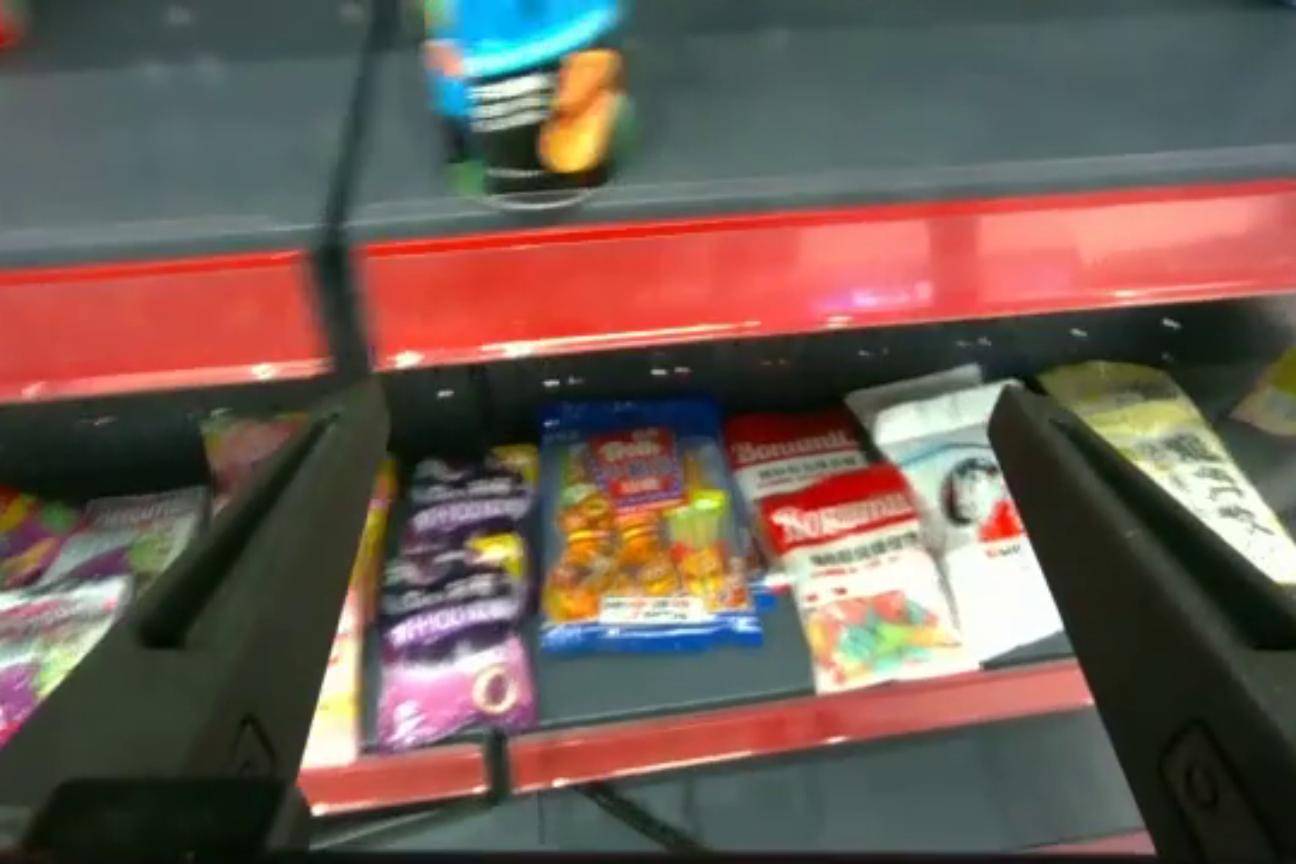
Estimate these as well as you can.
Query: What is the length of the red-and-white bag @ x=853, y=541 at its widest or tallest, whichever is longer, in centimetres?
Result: 15.9 cm
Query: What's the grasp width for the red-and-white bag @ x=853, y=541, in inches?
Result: 4.4 in
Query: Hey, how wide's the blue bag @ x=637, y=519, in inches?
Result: 6.2 in
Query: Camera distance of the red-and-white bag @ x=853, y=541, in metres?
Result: 0.604 m
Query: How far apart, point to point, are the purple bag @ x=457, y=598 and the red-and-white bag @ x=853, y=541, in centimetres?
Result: 30.5 cm
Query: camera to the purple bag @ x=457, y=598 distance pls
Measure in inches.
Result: 23.1 in
